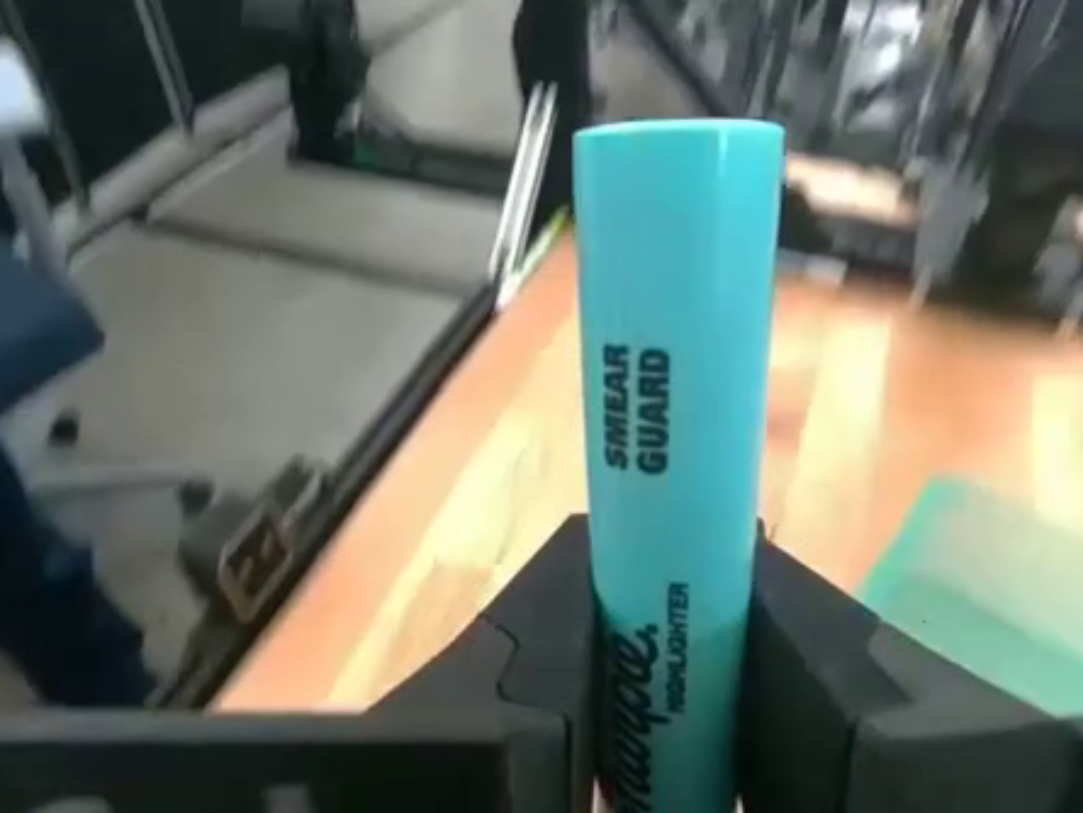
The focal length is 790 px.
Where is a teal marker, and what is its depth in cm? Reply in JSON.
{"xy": [675, 417], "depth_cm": 6.9}
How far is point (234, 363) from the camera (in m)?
1.817
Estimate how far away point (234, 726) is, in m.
0.036
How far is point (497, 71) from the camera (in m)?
2.843
